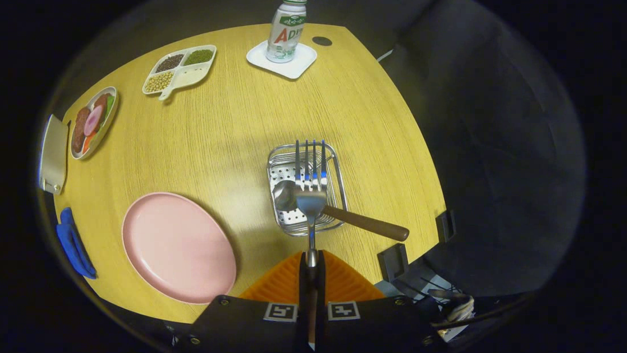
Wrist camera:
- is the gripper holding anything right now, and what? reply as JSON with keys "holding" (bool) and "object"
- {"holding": true, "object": "fork"}
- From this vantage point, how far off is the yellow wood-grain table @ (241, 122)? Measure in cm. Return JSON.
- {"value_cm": 28.5}
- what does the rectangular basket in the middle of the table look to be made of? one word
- metal
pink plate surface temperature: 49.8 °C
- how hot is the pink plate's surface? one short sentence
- The pink plate's surface is at 49.8 °C.
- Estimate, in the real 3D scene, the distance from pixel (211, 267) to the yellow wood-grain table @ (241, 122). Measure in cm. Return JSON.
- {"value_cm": 26.6}
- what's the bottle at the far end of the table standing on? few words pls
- a small white tray
